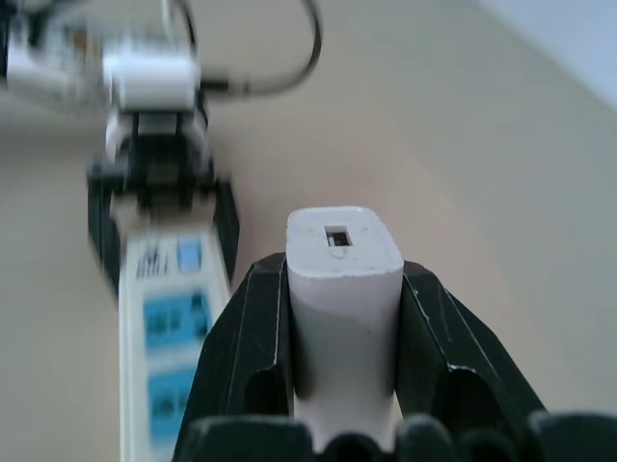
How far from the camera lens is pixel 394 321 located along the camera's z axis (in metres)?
0.075

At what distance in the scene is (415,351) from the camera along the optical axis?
0.068m

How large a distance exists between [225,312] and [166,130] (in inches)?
7.56

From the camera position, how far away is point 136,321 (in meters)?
0.179

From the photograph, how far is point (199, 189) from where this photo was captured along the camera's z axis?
0.242m

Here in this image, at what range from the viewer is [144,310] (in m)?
0.183

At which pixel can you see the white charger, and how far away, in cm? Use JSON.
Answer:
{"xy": [342, 279], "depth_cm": 6.9}

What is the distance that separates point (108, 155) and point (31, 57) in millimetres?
70

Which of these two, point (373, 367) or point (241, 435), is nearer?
point (241, 435)

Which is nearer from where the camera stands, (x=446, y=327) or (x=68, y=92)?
(x=446, y=327)

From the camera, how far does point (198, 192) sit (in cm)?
24.5

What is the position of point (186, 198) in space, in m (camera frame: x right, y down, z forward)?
(-0.074, -0.020, 0.241)

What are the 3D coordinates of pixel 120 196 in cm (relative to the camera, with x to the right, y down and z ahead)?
(-10.8, -2.0, 22.4)

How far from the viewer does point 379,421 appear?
0.274 ft

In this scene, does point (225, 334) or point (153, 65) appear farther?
point (153, 65)

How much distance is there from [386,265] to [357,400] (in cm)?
3.1

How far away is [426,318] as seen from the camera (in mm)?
66

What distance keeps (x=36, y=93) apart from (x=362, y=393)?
264 millimetres
